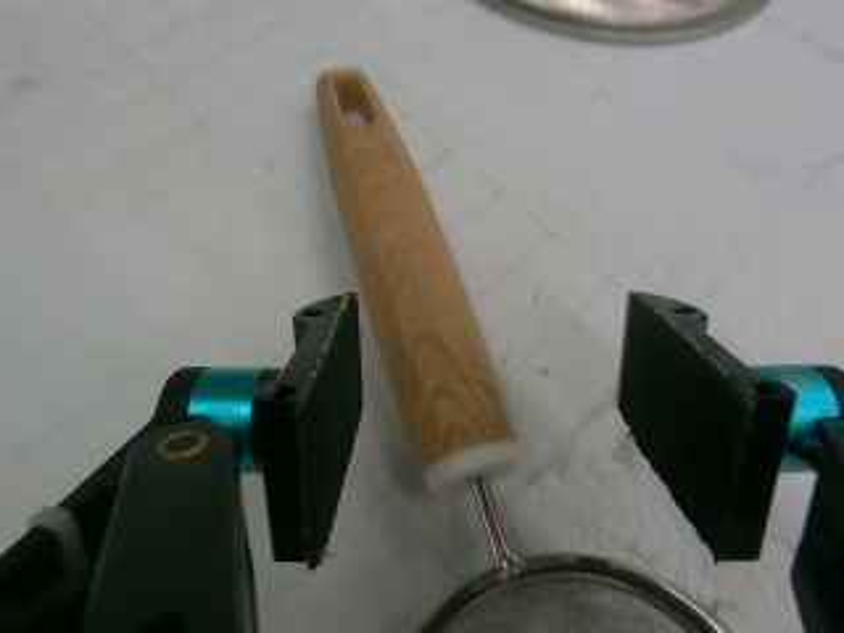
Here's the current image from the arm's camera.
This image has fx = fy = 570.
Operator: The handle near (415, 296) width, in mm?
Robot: Probably around 21 millimetres.
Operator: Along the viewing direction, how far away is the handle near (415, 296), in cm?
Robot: Approximately 12.4 centimetres.
